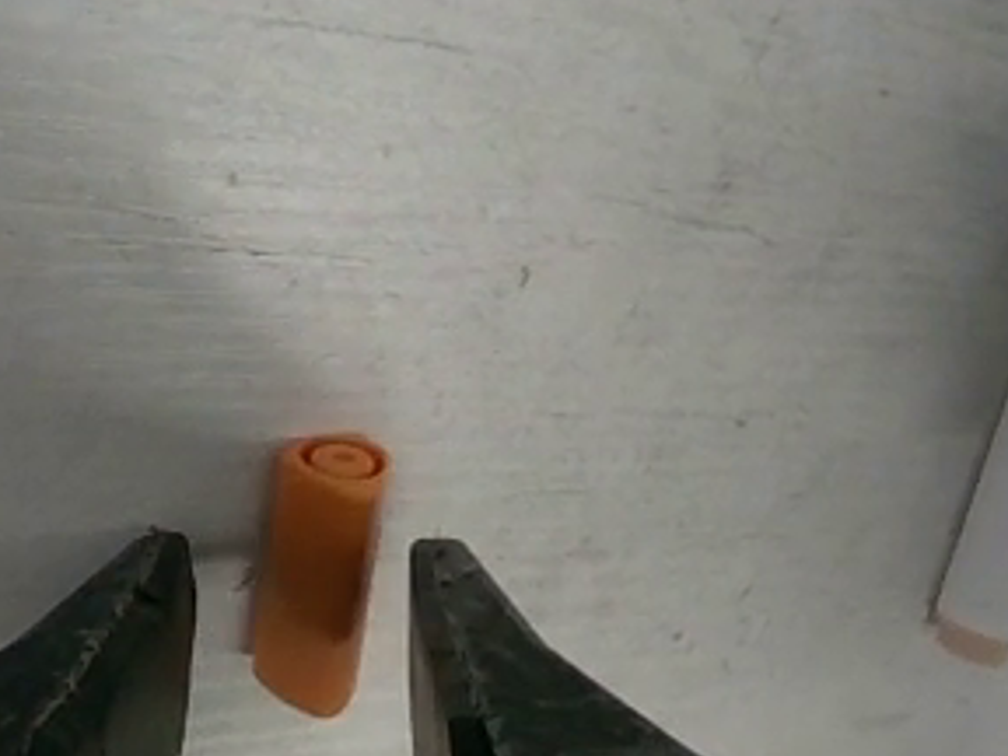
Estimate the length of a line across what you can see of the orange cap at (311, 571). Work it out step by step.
Real size ≈ 1.3 cm
Endpoints: (259, 563), (369, 580)
Size in the image = √((369 - 259)² + (580 - 563)²) = 111 px
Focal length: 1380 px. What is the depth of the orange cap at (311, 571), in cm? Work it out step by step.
Depth = focal length × real size / size in the image = 1380 × 1.3 / 111 = 16.2 cm
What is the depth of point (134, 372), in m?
0.138
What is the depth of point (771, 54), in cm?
15.0
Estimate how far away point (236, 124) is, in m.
0.129
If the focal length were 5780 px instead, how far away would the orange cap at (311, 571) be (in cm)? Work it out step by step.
Depth = focal length × real size / size in the image = 5780 × 1.3 / 111 = 67.7 cm
